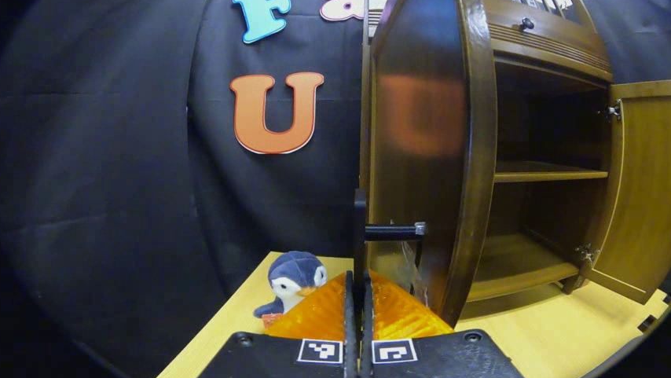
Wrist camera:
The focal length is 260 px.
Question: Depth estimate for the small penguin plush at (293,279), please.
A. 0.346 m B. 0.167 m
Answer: A

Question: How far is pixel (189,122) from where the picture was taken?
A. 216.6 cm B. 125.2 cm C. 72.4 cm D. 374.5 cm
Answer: C

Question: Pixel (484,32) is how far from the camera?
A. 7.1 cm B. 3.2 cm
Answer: A

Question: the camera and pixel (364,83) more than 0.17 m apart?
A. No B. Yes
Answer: B

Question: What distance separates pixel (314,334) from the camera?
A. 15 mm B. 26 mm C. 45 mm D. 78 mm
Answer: D

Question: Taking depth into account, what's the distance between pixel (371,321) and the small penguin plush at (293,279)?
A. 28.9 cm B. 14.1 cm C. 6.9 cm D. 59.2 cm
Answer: A

